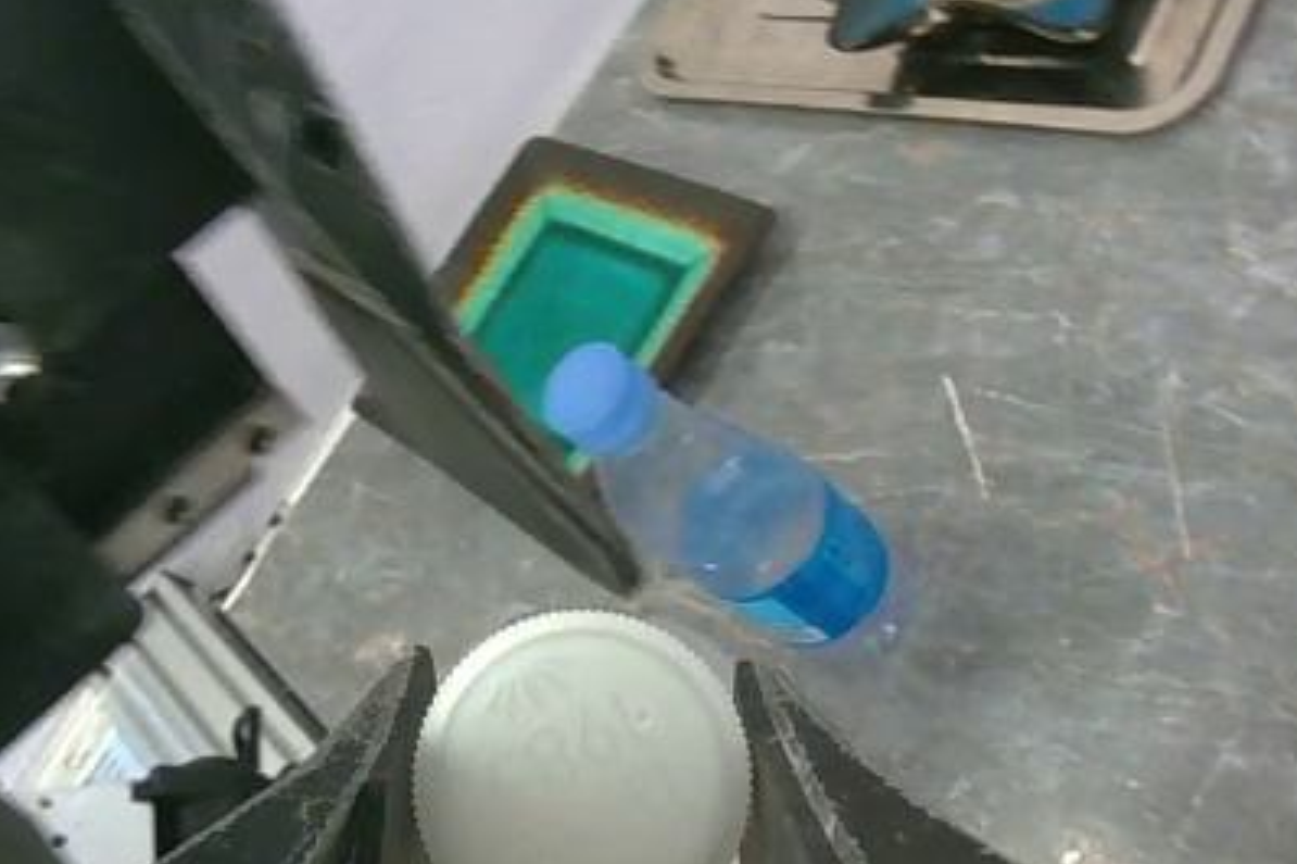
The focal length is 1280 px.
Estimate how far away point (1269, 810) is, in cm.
45.0
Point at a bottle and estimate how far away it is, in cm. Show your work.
Location: (715, 500)
Edges: (676, 572), (764, 442)
Apparent span = sqrt((764 - 676)^2 + (572 - 442)^2) = 157 px
Real span ≈ 5.7 cm
Depth = focal length * real span / apparent span = 1280 * 5.7 / 157 = 46.5 cm
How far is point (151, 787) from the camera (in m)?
0.55
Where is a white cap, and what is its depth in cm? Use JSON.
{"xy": [584, 784], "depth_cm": 11.8}
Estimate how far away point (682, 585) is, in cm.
62.6
